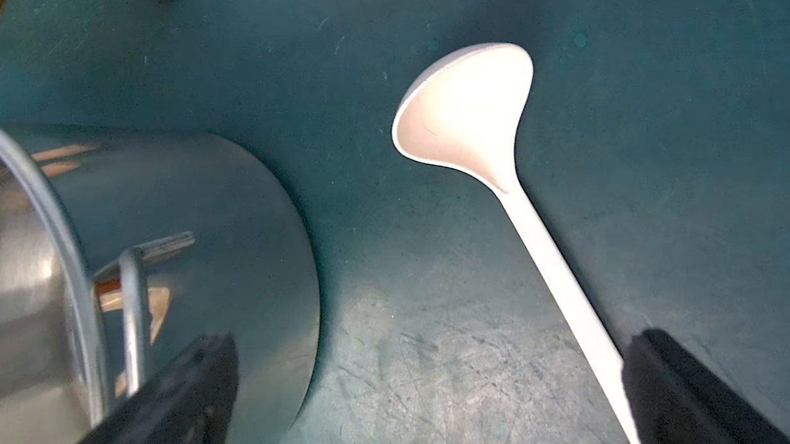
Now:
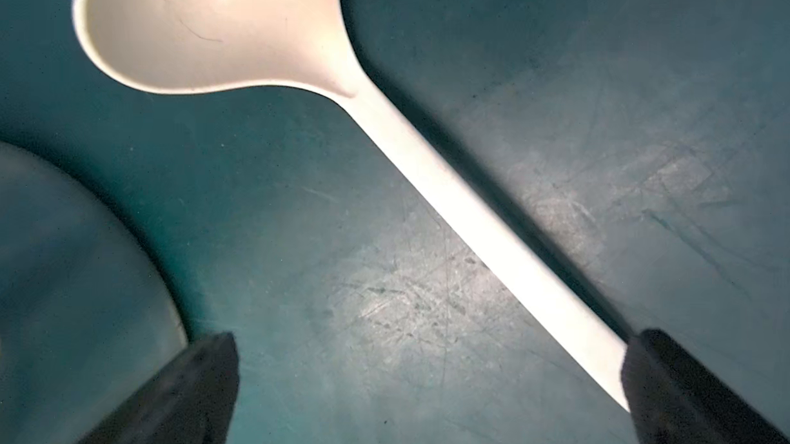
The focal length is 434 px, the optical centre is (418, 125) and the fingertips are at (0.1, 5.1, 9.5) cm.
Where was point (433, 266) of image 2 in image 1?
[526, 333]
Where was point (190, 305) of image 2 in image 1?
[330, 308]
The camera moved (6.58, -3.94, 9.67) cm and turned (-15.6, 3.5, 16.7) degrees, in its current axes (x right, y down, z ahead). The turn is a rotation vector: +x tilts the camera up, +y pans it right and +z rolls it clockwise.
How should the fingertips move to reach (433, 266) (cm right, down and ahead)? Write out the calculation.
In image 1: (526, 333)
Lens distortion: small, but non-square pixels can throw off triangulation
Depth ≈ 20.4 cm
Right of the camera ≈ 0.7 cm
Down from the camera ≈ 6.2 cm
Offset = (right, down, depth) − fingertips = (0.7, 6.2, 20.4) − (0.1, 5.1, 9.5) = (0.6, 1.1, 10.9) cm
If I closed now, would that point be between the fingertips? no
